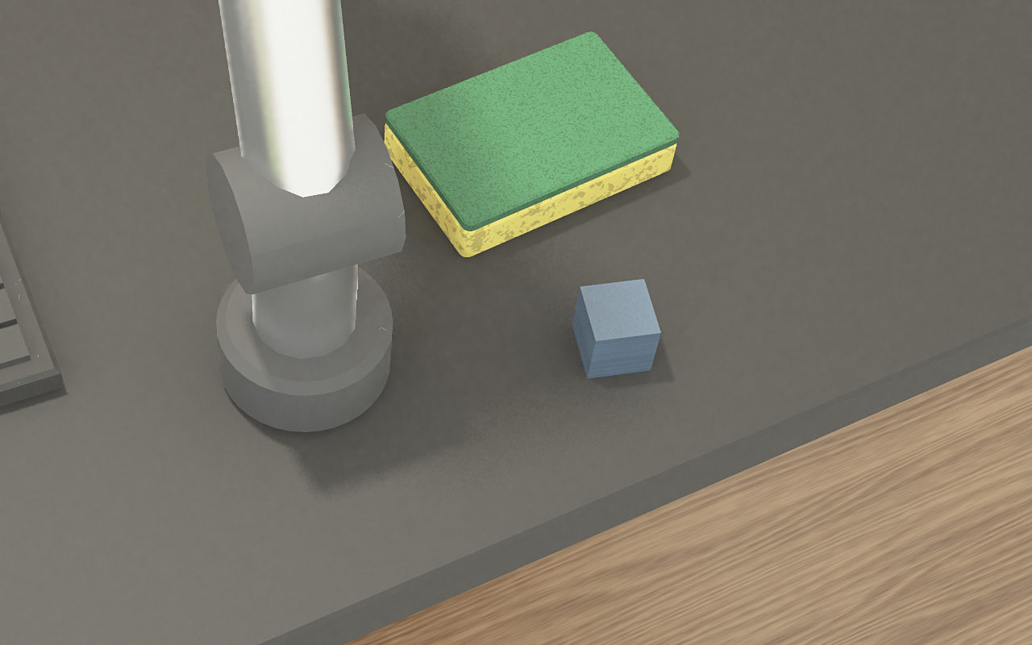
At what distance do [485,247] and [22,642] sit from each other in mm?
257

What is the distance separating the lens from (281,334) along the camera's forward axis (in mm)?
709

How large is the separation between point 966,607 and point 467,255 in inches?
45.12

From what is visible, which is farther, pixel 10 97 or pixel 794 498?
pixel 794 498

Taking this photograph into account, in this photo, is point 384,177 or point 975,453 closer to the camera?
point 384,177

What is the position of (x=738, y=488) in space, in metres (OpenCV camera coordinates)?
(0.224, 0.168, 1.852)

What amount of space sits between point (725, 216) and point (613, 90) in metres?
0.076

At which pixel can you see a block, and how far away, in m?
(616, 328), 0.751 m

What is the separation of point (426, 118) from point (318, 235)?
0.173m

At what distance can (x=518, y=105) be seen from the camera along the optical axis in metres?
0.820

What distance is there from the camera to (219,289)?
777 mm

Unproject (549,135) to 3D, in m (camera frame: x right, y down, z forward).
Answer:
(0.015, -0.083, 0.811)

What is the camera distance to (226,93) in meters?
0.841

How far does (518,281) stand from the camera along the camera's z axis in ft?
2.607

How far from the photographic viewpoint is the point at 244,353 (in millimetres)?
718

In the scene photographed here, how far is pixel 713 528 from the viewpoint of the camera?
1.823m

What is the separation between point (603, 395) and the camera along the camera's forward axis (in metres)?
0.765

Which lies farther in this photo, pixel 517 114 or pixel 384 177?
pixel 517 114
